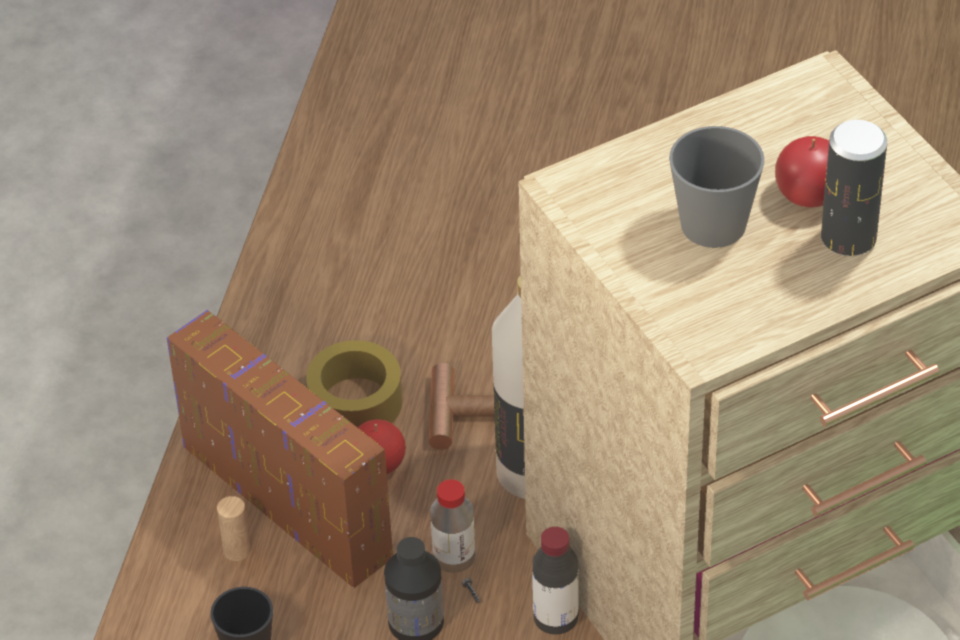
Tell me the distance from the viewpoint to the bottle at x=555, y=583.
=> 299 centimeters
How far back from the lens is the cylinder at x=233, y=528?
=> 309 centimeters
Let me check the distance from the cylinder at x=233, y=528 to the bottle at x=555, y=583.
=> 37 centimeters
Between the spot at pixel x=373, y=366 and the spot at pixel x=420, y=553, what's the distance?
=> 38 centimeters
